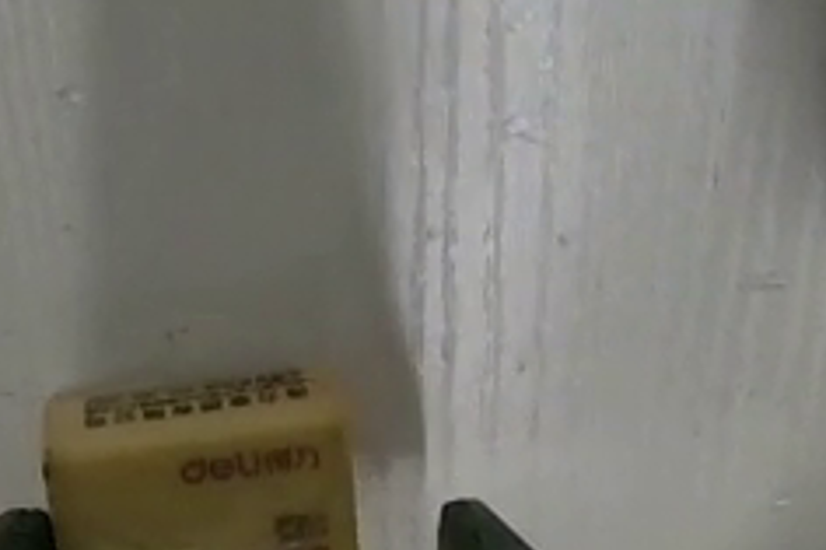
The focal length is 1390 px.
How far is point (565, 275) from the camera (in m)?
0.15
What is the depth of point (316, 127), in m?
0.14
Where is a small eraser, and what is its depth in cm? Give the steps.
Pixel: (204, 488)
Opposite edges: (53, 508), (352, 475)
Size in pixels = √((352 − 53)² + (508 − 475)²) = 301 px
True size ≈ 3.2 cm
Depth = focal length × true size / size in pixels = 1390 × 3.2 / 301 = 14.8 cm
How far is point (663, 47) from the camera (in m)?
0.14
